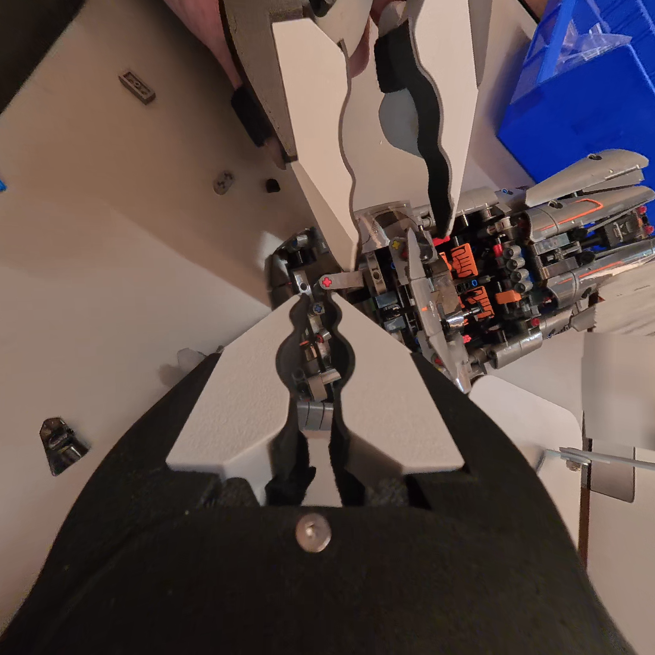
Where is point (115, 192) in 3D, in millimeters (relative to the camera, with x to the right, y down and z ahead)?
(-110, -70, 151)

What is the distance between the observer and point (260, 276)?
0.18 m

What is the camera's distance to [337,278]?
0.15 meters

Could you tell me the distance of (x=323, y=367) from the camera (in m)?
0.17

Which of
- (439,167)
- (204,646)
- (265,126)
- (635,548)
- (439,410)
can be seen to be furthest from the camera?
(635,548)

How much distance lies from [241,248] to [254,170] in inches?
2.10

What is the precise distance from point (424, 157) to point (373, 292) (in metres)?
0.07

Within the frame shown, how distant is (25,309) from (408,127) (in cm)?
20.2

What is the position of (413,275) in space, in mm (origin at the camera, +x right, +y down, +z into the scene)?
(39, -24, 137)

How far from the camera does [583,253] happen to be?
0.674ft

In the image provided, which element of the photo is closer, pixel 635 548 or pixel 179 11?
pixel 179 11

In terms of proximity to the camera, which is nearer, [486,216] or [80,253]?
[80,253]

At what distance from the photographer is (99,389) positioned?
0.456 ft

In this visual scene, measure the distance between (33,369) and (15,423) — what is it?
23 mm

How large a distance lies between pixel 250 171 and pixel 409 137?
0.10 metres

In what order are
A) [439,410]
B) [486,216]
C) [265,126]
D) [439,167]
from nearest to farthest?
1. [439,410]
2. [265,126]
3. [439,167]
4. [486,216]

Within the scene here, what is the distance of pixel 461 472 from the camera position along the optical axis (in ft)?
0.21

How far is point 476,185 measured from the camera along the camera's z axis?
29.1 cm

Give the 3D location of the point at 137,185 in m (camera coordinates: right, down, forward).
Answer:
(-0.101, -0.076, 0.156)

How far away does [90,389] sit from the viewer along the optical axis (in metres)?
0.14

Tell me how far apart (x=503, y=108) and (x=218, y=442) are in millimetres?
425

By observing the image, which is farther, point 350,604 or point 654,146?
point 654,146

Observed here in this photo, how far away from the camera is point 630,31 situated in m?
0.34
